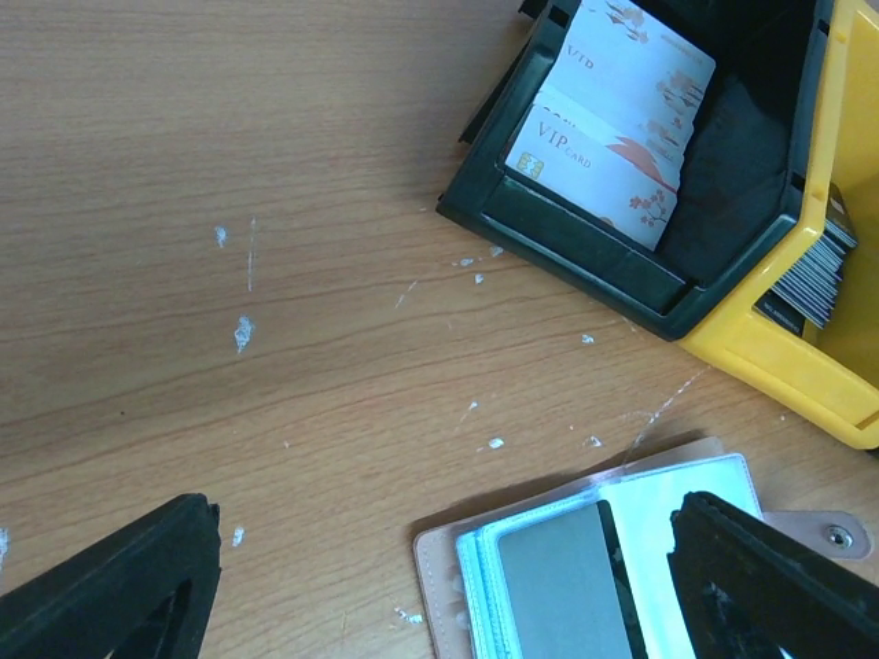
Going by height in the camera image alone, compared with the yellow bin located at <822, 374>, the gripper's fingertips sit lower.
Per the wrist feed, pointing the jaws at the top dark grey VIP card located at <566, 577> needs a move down.
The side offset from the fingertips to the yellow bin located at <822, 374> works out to 168 millimeters right.
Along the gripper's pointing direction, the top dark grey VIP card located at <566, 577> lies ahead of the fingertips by 75 millimeters.
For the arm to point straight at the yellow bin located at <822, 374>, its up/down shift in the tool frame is 44 millimeters down.
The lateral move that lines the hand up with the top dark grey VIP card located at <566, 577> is 48 millimeters right.
